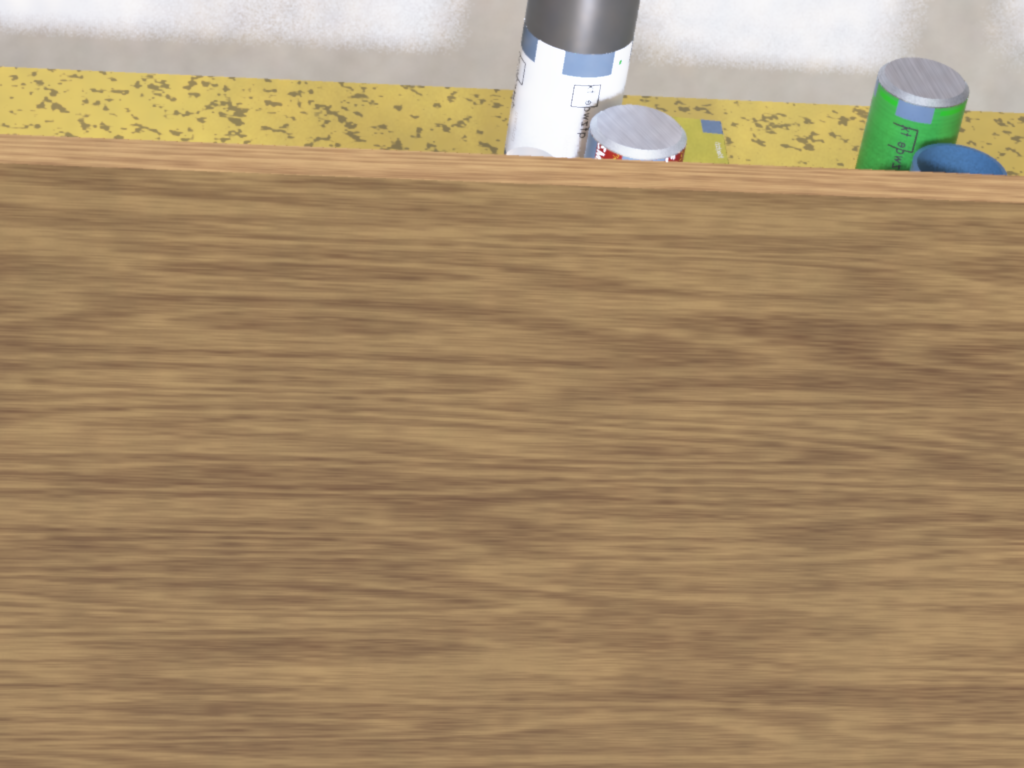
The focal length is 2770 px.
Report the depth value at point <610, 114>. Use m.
1.87 metres
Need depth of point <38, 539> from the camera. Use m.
1.11 metres
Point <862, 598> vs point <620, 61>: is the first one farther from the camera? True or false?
False
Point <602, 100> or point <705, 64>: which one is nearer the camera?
Point <602, 100>
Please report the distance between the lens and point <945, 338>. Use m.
1.11 metres
